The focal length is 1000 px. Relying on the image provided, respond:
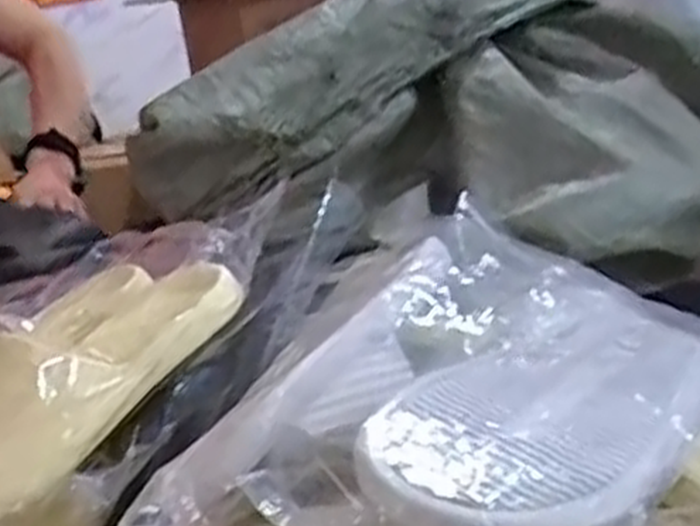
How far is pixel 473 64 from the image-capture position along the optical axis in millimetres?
879

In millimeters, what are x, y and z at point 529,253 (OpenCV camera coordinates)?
(119, -6, 667)

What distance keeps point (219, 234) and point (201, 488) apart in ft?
0.922

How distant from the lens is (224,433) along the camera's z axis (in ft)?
1.456

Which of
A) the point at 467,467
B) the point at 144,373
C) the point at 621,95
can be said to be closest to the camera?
the point at 467,467

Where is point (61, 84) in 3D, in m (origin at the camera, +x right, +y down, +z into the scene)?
(-0.338, -0.209, 1.188)

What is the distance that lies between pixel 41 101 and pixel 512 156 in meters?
0.604

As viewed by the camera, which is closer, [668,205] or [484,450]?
[484,450]

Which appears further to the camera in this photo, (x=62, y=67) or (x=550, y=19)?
(x=62, y=67)

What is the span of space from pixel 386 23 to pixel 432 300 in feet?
1.447

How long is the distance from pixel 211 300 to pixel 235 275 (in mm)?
37

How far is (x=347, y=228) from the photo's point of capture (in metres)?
0.760

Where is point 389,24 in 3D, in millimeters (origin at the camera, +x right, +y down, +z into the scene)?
(36, -214, 921)

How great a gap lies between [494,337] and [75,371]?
25.5 cm

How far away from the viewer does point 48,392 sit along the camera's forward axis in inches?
22.82

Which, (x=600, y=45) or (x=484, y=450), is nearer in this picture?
(x=484, y=450)

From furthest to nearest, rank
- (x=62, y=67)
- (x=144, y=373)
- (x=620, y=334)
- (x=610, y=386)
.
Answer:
(x=62, y=67) → (x=144, y=373) → (x=620, y=334) → (x=610, y=386)

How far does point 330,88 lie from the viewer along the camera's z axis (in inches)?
34.57

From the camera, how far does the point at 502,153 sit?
2.785 feet

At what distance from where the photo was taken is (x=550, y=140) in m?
0.843

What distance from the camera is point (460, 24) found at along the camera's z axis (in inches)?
34.98

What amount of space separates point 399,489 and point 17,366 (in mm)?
334

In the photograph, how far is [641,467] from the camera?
40.4 centimetres
